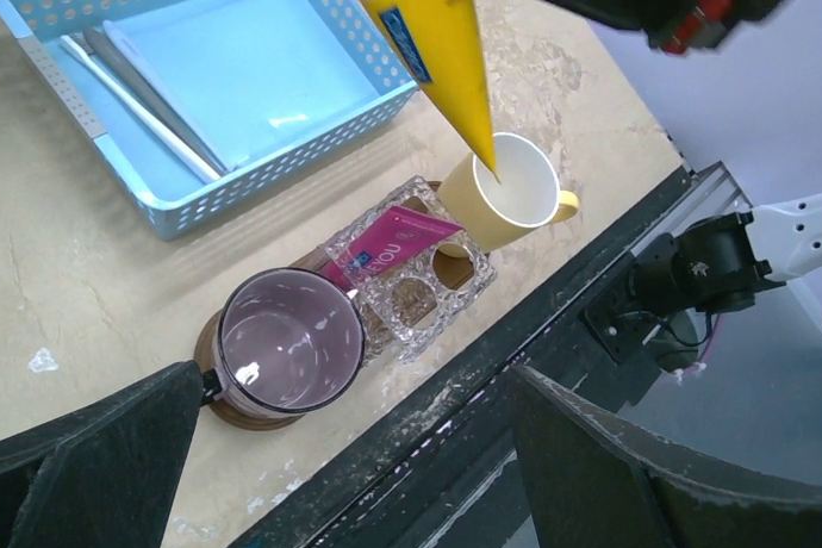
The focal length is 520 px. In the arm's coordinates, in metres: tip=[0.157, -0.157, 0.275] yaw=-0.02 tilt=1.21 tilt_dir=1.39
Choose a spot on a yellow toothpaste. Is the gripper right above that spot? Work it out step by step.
Yellow toothpaste: pixel (429, 30)
Spot straight below the gripper: (233, 428)
Offset right in the picture ≈ 0.018 m
Offset up in the picture ≈ 0.113 m
Picture right, in the arm's axes = (cos(yaw), sin(yaw)) = (cos(-0.02), sin(-0.02)) = (1.000, -0.020)
Picture up, in the arm's axes = (-sin(yaw), cos(yaw)) = (0.020, 1.000)
Move = offset right · picture right + offset up · picture up = 0.018 · (1.000, -0.020) + 0.113 · (0.020, 1.000) = (0.020, 0.113) m
Goal = tip + move = (0.157, -0.157) + (0.020, 0.113) = (0.177, -0.044) m
Distance to move = √(0.020² + 0.113²) = 0.115 m
Lined up (within 0.02 m)? 0.115 ≥ 0.02, so no
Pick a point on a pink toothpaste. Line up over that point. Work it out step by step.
Pink toothpaste: pixel (404, 231)
Spot straight below the gripper: (233, 428)
Offset right in the picture ≈ 0.070 m
Offset up in the picture ≈ 0.105 m
Picture right, in the arm's axes = (cos(yaw), sin(yaw)) = (cos(-0.02), sin(-0.02)) = (1.000, -0.020)
Picture up, in the arm's axes = (-sin(yaw), cos(yaw)) = (0.020, 1.000)
Move = offset right · picture right + offset up · picture up = 0.070 · (1.000, -0.020) + 0.105 · (0.020, 1.000) = (0.072, 0.104) m
Goal = tip + move = (0.157, -0.157) + (0.072, 0.104) = (0.229, -0.053) m
Distance to move = √(0.072² + 0.104²) = 0.126 m
Lined up to begin with (within 0.02 m)? 0.126 ≥ 0.02, so no
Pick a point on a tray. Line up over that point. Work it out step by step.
Tray: pixel (281, 72)
Spot straight below the gripper: (233, 428)
Offset right in the picture ≈ 0.016 m
Offset up in the picture ≈ 0.331 m
Picture right, in the arm's axes = (cos(yaw), sin(yaw)) = (cos(-0.02), sin(-0.02)) = (1.000, -0.020)
Picture up, in the arm's axes = (-sin(yaw), cos(yaw)) = (0.020, 1.000)
Move = offset right · picture right + offset up · picture up = 0.016 · (1.000, -0.020) + 0.331 · (0.020, 1.000) = (0.023, 0.331) m
Goal = tip + move = (0.157, -0.157) + (0.023, 0.331) = (0.180, 0.174) m
Distance to move = √(0.023² + 0.331²) = 0.332 m
Lined up to begin with (within 0.02 m)? 0.332 ≥ 0.02, so no
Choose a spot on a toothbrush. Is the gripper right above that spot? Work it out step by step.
Toothbrush: pixel (198, 166)
Spot straight below the gripper: (233, 428)
Offset right in the picture ≈ -0.046 m
Offset up in the picture ≈ 0.208 m
Picture right, in the arm's axes = (cos(yaw), sin(yaw)) = (cos(-0.02), sin(-0.02)) = (1.000, -0.020)
Picture up, in the arm's axes = (-sin(yaw), cos(yaw)) = (0.020, 1.000)
Move = offset right · picture right + offset up · picture up = -0.046 · (1.000, -0.020) + 0.208 · (0.020, 1.000) = (-0.042, 0.209) m
Goal = tip + move = (0.157, -0.157) + (-0.042, 0.209) = (0.115, 0.052) m
Distance to move = √((-0.042)² + 0.209²) = 0.213 m
Lined up (within 0.02 m)? 0.213 ≥ 0.02, so no
